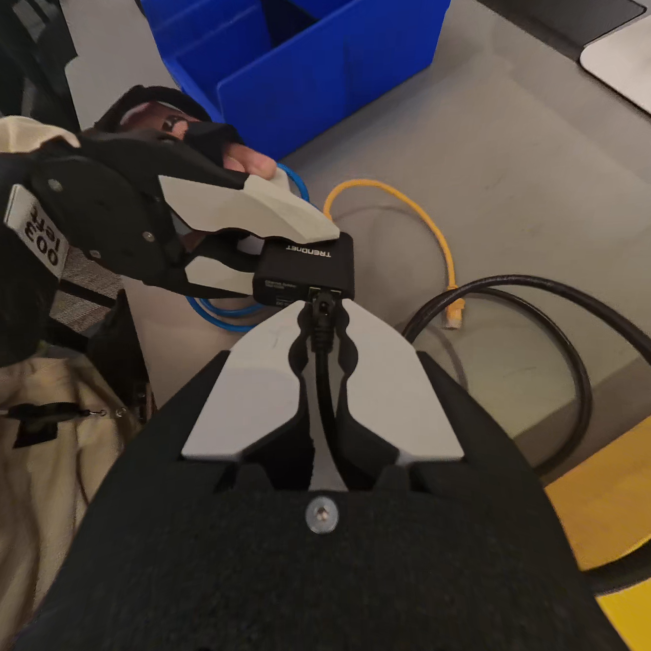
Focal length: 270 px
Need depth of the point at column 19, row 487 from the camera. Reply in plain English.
It's 246 mm away.
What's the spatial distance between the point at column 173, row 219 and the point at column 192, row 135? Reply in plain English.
Around 49 mm.
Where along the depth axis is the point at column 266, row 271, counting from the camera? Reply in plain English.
It's roughly 137 mm from the lens.
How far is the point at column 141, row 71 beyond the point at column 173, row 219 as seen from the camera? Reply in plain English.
The point at column 141, row 71 is 285 mm farther back.
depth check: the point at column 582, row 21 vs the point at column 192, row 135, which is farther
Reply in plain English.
That's the point at column 582, row 21.
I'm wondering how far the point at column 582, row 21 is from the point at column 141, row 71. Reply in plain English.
627 mm or so.
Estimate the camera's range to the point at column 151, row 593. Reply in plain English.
Approximately 40 mm.
